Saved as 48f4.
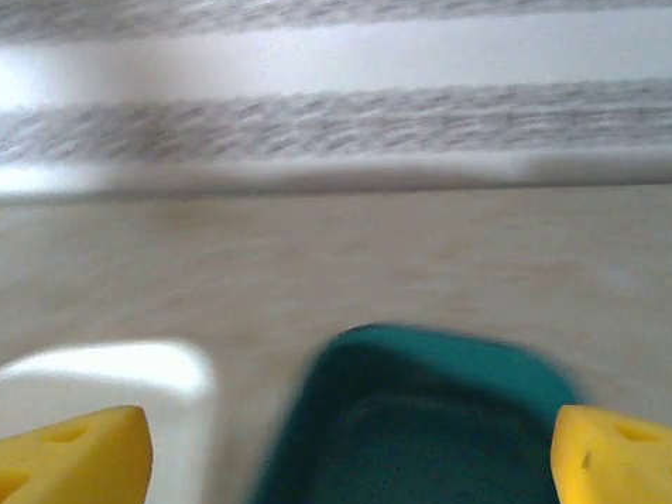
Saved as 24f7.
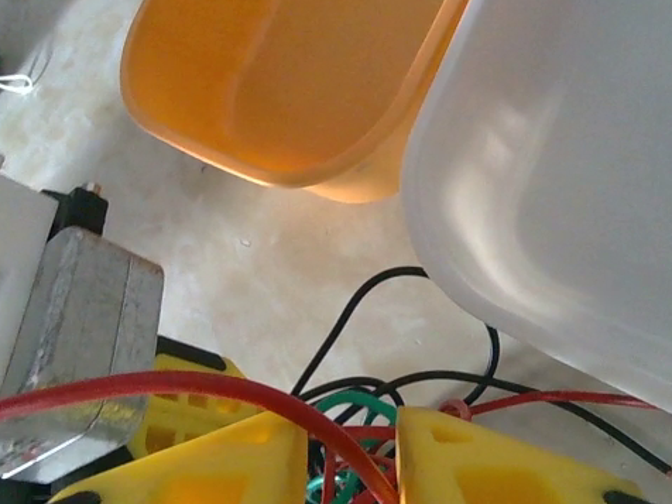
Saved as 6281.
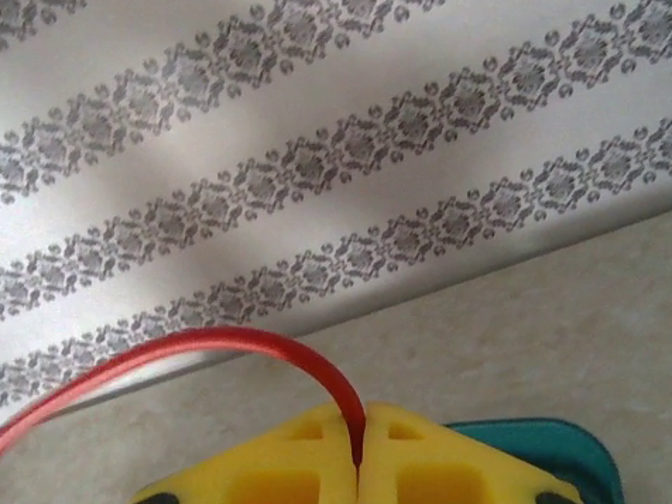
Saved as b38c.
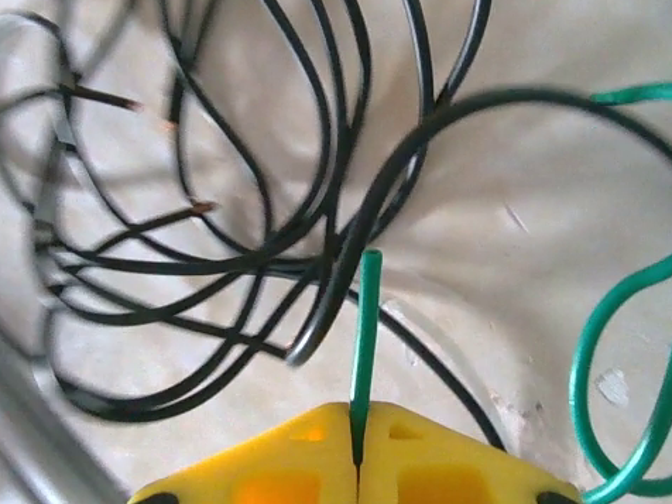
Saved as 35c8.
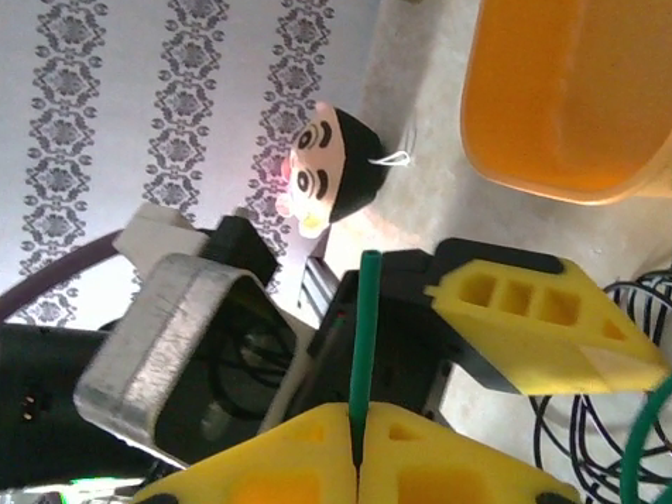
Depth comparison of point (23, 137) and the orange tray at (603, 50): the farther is point (23, 137).
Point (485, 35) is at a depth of thirty-two centimetres.
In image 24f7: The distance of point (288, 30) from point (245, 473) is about twenty-eight centimetres.
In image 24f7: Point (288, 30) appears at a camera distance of thirty centimetres.
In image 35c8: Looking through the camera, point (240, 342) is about fourteen centimetres away.
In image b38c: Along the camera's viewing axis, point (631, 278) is twelve centimetres out.
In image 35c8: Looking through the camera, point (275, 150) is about seventy-four centimetres away.
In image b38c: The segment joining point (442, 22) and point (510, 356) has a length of eight centimetres.
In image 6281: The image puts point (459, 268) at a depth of sixty-six centimetres.
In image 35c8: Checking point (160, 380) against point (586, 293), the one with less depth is point (160, 380).
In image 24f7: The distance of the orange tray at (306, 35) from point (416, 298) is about sixteen centimetres.
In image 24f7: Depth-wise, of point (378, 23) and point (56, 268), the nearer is point (56, 268).
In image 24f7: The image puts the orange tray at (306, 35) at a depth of twenty-nine centimetres.
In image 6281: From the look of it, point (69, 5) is fifty centimetres from the camera.
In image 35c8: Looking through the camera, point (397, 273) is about eighteen centimetres away.
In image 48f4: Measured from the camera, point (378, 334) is thirty-five centimetres away.
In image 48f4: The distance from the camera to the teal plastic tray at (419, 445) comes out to thirty-six centimetres.
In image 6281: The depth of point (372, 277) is sixty-eight centimetres.
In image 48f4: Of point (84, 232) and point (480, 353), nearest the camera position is point (480, 353).
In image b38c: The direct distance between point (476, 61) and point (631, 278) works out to six centimetres.
